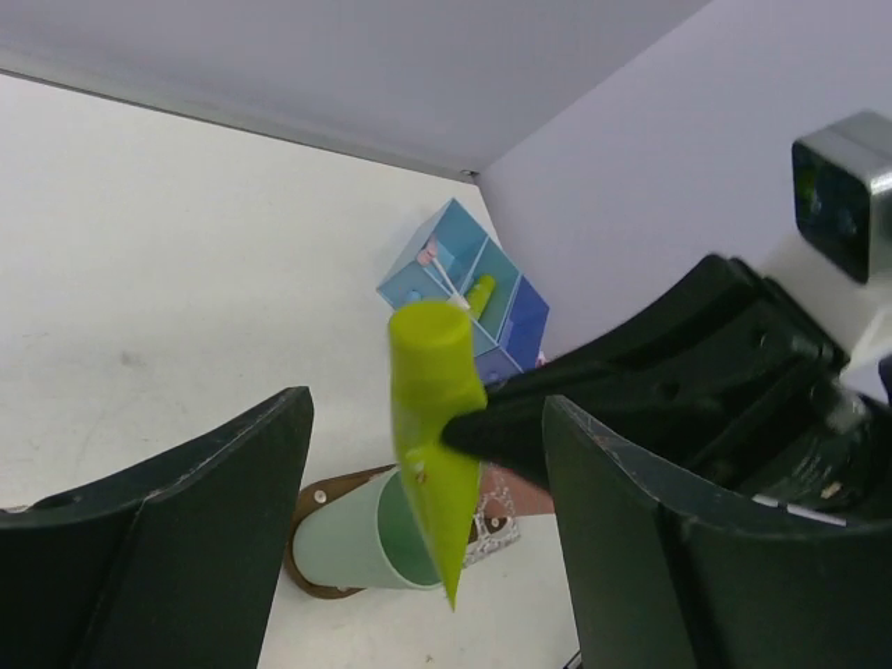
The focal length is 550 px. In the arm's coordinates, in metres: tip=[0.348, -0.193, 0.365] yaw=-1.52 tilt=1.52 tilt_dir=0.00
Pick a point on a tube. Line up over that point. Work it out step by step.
Tube: pixel (435, 460)
Spot straight below the gripper: (68, 581)
Offset right in the picture ≈ 0.044 m
Offset up in the picture ≈ 0.009 m
Picture right, in the arm's axes = (cos(yaw), sin(yaw)) = (cos(-1.52), sin(-1.52)) = (0.051, -0.999)
Picture up, in the arm's axes = (-sin(yaw), cos(yaw)) = (0.999, 0.051)
Move = offset right × picture right + offset up × picture up = 0.044 × (0.051, -0.999) + 0.009 × (0.999, 0.051) = (0.011, -0.043) m
Goal = tip + move = (0.348, -0.193) + (0.011, -0.043) = (0.359, -0.236) m
Length of the move = √(0.011² + (-0.043)²) = 0.044 m
Lined up to begin with (within 0.02 m)? 0.044 ≥ 0.02, so no
